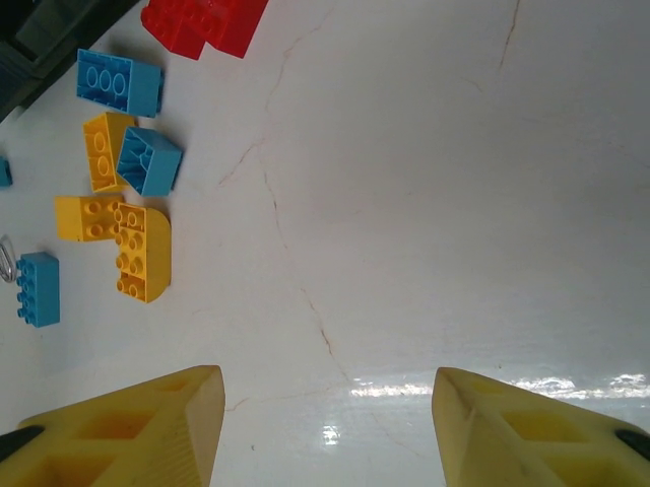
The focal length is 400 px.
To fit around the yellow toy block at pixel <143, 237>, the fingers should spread 3.4 centimeters.
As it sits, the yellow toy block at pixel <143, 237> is 2.3 centimeters tall.
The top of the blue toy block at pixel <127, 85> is 2.3 centimeters above the table.
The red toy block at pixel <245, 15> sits 19.6 centimeters from the camera.
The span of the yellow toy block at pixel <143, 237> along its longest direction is 6.2 centimeters.
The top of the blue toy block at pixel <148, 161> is 2.3 centimeters above the table.
